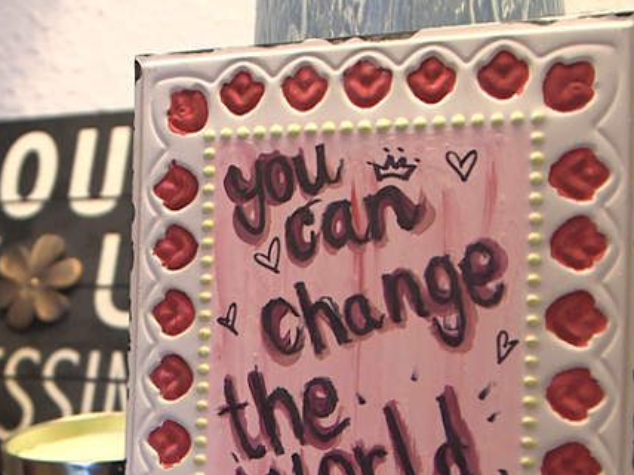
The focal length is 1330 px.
The span of the wooden flower decoration from edge to edge is 2.1 inches.
The z-distance from the camera to the wooden flower decoration is 27.4 inches.
The z-distance from the camera to the wooden sign is 27.5 inches.
